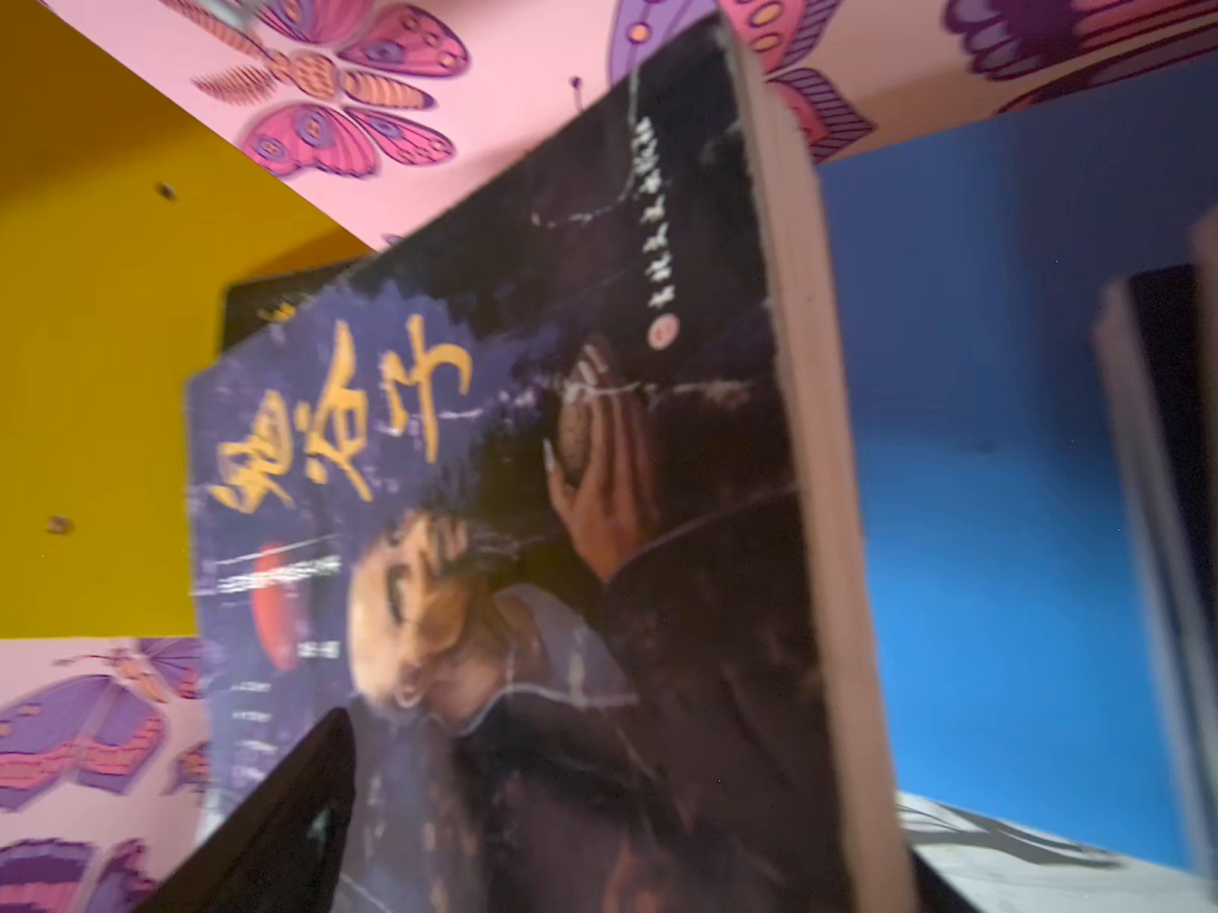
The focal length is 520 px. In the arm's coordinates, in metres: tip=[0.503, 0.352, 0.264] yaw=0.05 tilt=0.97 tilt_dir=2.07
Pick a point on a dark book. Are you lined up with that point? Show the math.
Dark book: at (566, 312)
Where the gripper would land if lowered vertically: (701, 700)
Error right in the image ≈ 0.025 m, ignoring height (the point only appears left of the landing spot because of the viewpoint)
Error up in the image ≈ 0.059 m
Image right, in the arm's axes = (cos(yaw), sin(yaw)) = (cos(0.05), sin(0.05)) = (0.999, 0.050)
Image up, in the arm's axes = (-sin(yaw), cos(yaw)) = (-0.050, 0.999)
Move = error right × image right + error up × image up = 0.025 × (0.999, 0.050) + 0.059 × (-0.050, 0.999) = (0.022, 0.060) m
New position = tip + move = (0.503, 0.352) + (0.022, 0.060) = (0.525, 0.412) m
Length of the move = √(0.022² + 0.060²) = 0.064 m
Lined up (within 0.02 m)? 0.064 ≥ 0.02, so no
